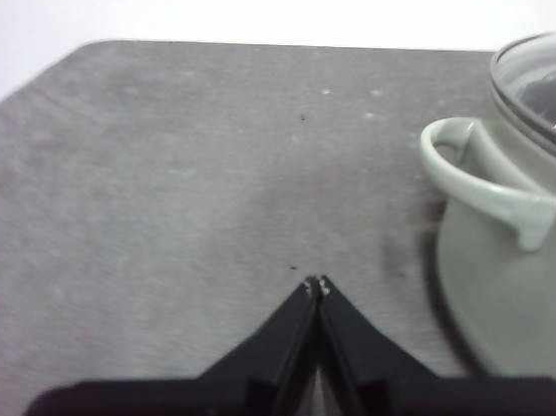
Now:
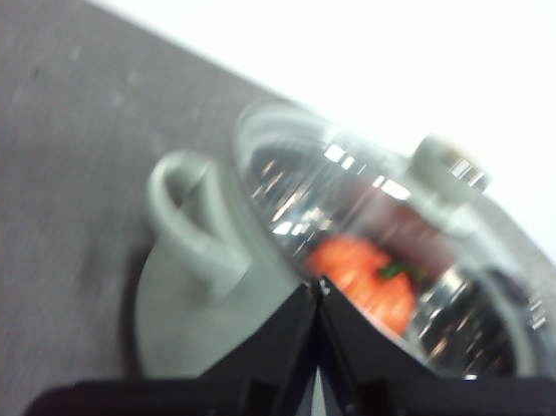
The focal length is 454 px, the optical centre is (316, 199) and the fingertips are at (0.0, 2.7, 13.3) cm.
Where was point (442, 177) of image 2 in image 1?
out of view
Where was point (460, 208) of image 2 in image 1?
out of view
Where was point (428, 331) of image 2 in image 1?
out of view
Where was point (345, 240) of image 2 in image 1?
out of view
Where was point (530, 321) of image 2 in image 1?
out of view
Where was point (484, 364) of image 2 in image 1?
out of view
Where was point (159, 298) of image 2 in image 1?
[463, 265]
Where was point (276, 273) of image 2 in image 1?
out of view
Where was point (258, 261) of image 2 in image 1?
out of view
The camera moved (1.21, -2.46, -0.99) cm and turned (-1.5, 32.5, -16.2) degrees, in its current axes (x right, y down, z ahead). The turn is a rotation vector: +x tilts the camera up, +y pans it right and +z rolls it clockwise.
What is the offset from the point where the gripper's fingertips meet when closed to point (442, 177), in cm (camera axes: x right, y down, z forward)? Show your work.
In image 1: out of view, so can't triangulate
Depth ≈ 25.5 cm
Right of the camera = (x - centre x) · depth / focal length = (442 - 316) · 25.5 / 454 = 7.1 cm
Down from the camera = (y - centre y) · depth / focal length = (177 - 199) · 25.5 / 454 = -1.2 cm
Offset = (right, down, depth) - fingertips = (7.1, -1.2, 25.5) - (0.0, 2.7, 13.3) = (7.1, -3.9, 12.2) cm
Is that point where the fingertips would close? no
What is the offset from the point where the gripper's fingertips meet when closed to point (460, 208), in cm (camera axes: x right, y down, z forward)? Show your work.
In image 1: out of view, so can't triangulate
Depth ≈ 26.4 cm
Right of the camera = (x - centre x) · depth / focal length = (460 - 316) · 26.4 / 454 = 8.4 cm
Down from the camera = (y - centre y) · depth / focal length = (208 - 199) · 26.4 / 454 = 0.5 cm
Offset = (right, down, depth) - fingertips = (8.4, 0.5, 26.4) - (0.0, 2.7, 13.3) = (8.4, -2.2, 13.1) cm
Is that point where the fingertips would close? no
